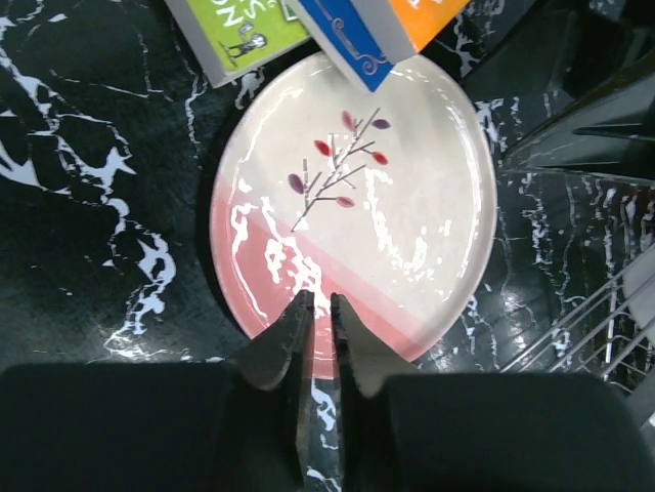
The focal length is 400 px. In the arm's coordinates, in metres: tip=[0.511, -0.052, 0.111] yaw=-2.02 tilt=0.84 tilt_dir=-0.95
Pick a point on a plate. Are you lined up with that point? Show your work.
Plate: pixel (353, 194)
Spot straight below the gripper: (252, 262)
Offset right in the image ≈ 0.064 m
Offset up in the image ≈ 0.038 m
Image right, in the arm's axes = (cos(yaw), sin(yaw)) = (cos(-2.02), sin(-2.02)) = (-0.434, -0.901)
Image up, in the arm's axes = (-sin(yaw), cos(yaw)) = (0.901, -0.434)
Move = offset right * image right + offset up * image up = 0.064 * (-0.434, -0.901) + 0.038 * (0.901, -0.434) = (0.006, -0.074) m
Target = tip + move = (0.511, -0.052) + (0.006, -0.074) = (0.517, -0.126) m
Length of the move = sqrt(0.006^2 + (-0.074)^2) = 0.074 m
Lined up (within 0.02 m)? 0.074 >= 0.02, so no
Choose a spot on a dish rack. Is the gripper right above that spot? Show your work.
Dish rack: pixel (599, 340)
Spot straight below the gripper: (252, 262)
Offset right in the image ≈ 0.405 m
Offset up in the image ≈ -0.123 m
Image right, in the arm's axes = (cos(yaw), sin(yaw)) = (cos(-2.02), sin(-2.02)) = (-0.434, -0.901)
Image up, in the arm's axes = (-sin(yaw), cos(yaw)) = (0.901, -0.434)
Move = offset right * image right + offset up * image up = 0.405 * (-0.434, -0.901) + (-0.123) * (0.901, -0.434) = (-0.287, -0.312) m
Target = tip + move = (0.511, -0.052) + (-0.287, -0.312) = (0.224, -0.364) m
Length of the move = sqrt((-0.287)^2 + (-0.312)^2) = 0.424 m
Lined up (within 0.02 m)? 0.424 >= 0.02, so no
